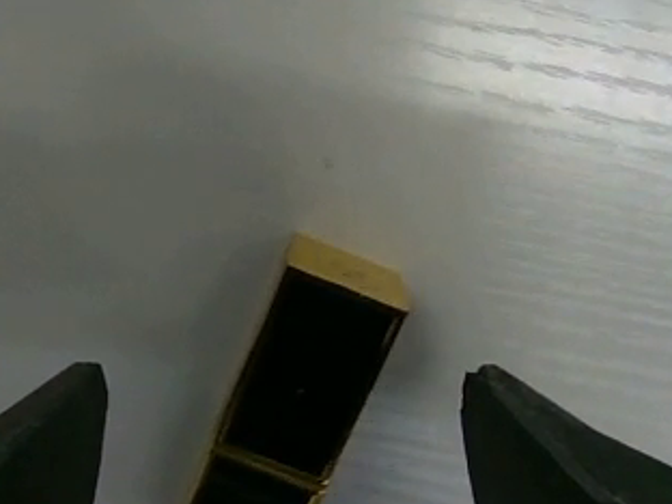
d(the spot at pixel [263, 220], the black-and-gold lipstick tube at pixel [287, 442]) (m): 0.042
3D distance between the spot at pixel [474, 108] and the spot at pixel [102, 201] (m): 0.072
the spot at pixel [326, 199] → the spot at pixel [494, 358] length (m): 0.046
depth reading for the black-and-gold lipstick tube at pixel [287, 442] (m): 0.151
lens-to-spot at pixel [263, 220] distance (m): 0.162
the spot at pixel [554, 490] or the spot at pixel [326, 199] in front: spot at pixel [554, 490]
